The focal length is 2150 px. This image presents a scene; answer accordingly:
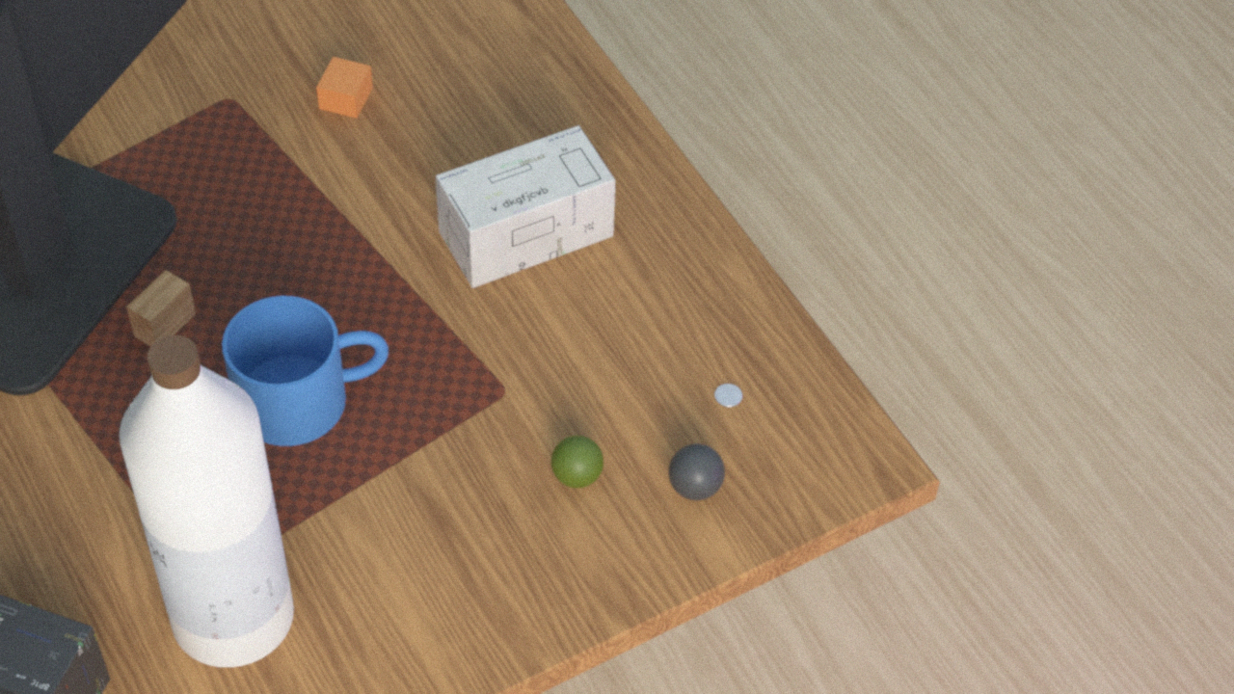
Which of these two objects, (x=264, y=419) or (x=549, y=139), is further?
(x=549, y=139)

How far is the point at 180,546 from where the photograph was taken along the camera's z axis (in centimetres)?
140.1

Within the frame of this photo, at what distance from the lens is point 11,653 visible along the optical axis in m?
1.445

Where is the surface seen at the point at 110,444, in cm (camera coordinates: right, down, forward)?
(-38.6, 7.5, 164.0)

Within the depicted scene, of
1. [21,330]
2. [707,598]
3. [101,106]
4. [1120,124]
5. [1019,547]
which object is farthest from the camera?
[1120,124]

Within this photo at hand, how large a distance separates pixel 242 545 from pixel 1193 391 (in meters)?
1.659

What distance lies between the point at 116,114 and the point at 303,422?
1.282ft

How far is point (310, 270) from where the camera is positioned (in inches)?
68.84

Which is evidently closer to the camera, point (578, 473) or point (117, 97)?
point (578, 473)

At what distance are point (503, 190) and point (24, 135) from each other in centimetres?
36.9

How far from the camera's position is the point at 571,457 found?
1599mm

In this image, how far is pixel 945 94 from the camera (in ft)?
10.027

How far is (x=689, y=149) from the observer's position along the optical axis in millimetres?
2980

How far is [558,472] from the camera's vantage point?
1.606 metres

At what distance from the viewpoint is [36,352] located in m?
1.679

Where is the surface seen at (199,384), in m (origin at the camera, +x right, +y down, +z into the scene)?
(-0.256, 0.023, 1.320)

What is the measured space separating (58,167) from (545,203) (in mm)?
421
